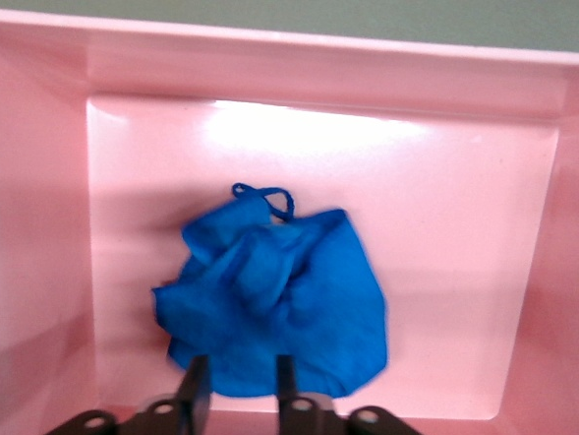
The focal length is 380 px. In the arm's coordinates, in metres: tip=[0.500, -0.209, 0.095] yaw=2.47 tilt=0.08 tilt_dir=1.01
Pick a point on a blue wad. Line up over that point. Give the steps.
Blue wad: pixel (279, 295)
Going straight down, the gripper lands at: (247, 309)
Gap right in the picture ≈ 0.021 m
Gap up in the picture ≈ 0.009 m
Picture right, in the arm's axes = (cos(yaw), sin(yaw)) = (cos(2.47), sin(2.47)) = (-0.783, 0.622)
Picture up, in the arm's axes = (-sin(yaw), cos(yaw)) = (-0.622, -0.783)
Move = gap right × picture right + gap up × picture up = 0.021 × (-0.783, 0.622) + 0.009 × (-0.622, -0.783) = (-0.022, 0.006) m
New position = tip + move = (0.500, -0.209) + (-0.022, 0.006) = (0.478, -0.203) m
Distance to move = √((-0.022)² + 0.006²) = 0.023 m
Lined up already (within 0.02 m)? 0.023 ≥ 0.02, so no
